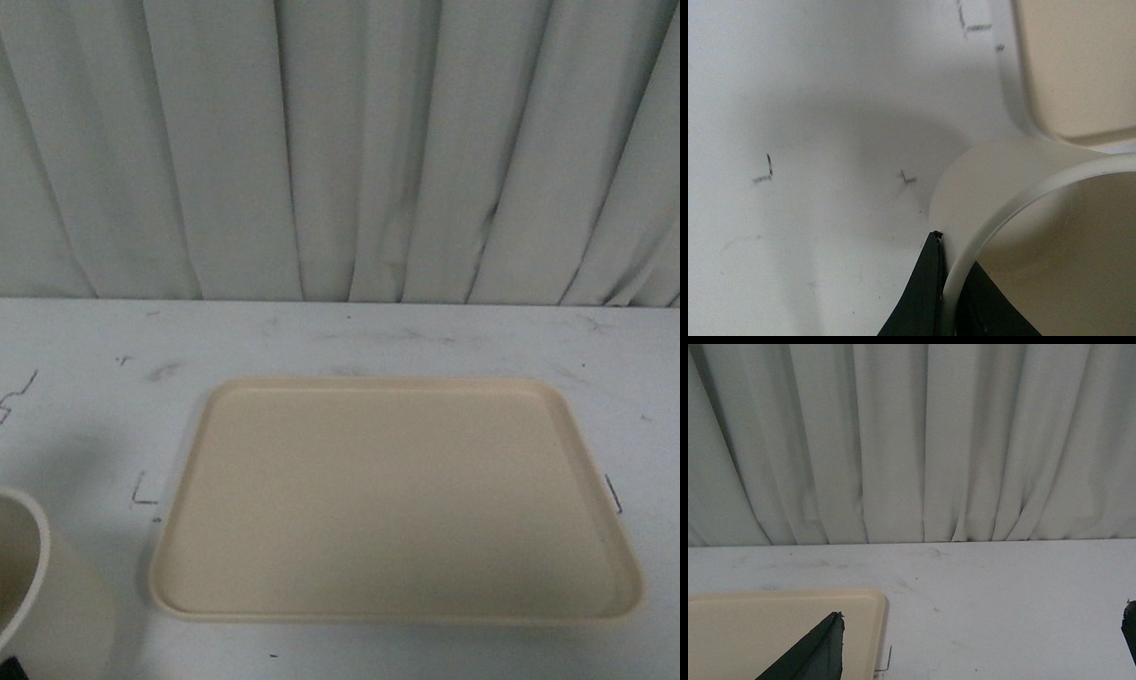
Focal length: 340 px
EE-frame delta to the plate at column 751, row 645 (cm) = left 25, down 26, forward 22
